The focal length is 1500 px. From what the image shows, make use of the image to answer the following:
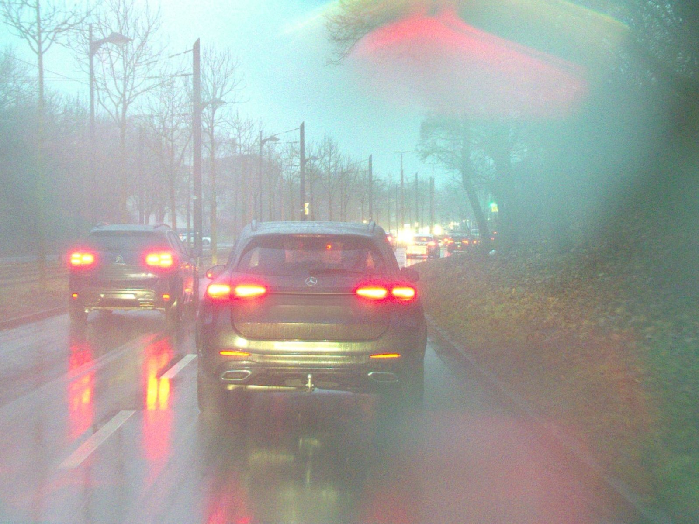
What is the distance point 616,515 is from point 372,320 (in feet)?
11.2

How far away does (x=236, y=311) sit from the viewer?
36.8 feet

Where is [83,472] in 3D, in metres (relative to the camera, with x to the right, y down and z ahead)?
(-1.71, 1.35, 9.62)

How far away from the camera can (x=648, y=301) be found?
17.4 metres

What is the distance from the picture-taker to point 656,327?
1488 cm

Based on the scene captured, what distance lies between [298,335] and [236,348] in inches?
18.7

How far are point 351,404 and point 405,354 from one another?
0.56 meters

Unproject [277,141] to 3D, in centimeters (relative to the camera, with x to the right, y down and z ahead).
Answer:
(-54, -89, 1118)

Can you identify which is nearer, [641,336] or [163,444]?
[163,444]

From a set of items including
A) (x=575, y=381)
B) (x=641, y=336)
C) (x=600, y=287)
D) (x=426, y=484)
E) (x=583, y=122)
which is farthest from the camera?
(x=583, y=122)

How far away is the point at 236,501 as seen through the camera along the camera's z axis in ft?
36.5

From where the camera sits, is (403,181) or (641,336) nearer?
(403,181)

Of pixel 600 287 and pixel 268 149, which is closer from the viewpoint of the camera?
pixel 268 149

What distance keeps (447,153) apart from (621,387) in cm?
250

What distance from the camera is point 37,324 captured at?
2360 centimetres

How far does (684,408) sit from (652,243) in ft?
37.0

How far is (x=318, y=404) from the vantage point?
11164 mm

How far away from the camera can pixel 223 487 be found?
11.1m

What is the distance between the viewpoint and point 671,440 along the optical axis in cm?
948

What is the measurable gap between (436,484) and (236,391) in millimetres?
1642

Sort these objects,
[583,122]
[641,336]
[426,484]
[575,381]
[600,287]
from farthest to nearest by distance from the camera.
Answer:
[583,122] > [600,287] > [641,336] > [575,381] > [426,484]

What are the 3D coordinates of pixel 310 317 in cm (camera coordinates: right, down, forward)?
(-29, 41, 1124)

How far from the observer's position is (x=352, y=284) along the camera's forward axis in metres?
11.2
